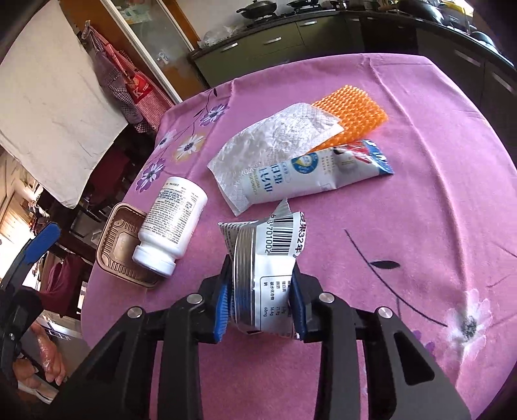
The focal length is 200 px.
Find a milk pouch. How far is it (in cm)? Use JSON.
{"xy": [310, 174], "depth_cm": 13.9}
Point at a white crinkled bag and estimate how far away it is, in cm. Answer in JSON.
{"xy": [275, 142], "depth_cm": 17.6}
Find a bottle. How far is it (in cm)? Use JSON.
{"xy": [174, 220], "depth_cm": 15.5}
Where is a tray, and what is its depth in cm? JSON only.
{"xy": [120, 246], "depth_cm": 15.1}
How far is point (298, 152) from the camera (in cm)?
15.9
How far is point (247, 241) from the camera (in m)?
0.101
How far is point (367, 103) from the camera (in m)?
0.152
